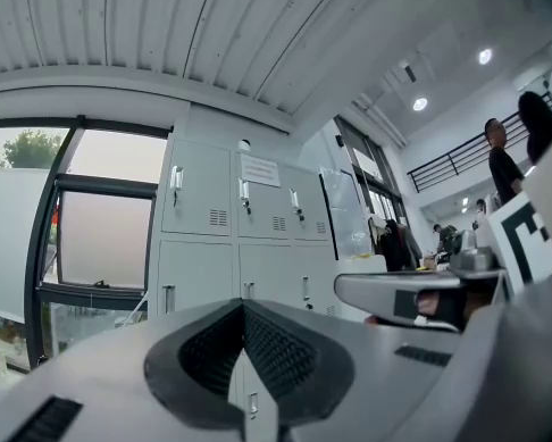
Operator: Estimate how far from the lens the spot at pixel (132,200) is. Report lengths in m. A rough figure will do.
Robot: 1.07
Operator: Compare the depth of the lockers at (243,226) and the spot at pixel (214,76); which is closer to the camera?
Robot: lockers at (243,226)
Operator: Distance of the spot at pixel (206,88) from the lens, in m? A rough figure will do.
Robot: 1.25
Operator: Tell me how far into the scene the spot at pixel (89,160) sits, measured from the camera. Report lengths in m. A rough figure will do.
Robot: 0.88
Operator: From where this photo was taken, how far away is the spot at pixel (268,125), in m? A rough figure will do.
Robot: 1.75
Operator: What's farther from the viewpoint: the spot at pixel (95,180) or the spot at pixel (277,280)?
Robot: spot at pixel (95,180)
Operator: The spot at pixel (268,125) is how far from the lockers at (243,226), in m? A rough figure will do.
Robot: 1.52
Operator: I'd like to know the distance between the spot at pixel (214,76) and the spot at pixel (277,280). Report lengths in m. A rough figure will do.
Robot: 1.75
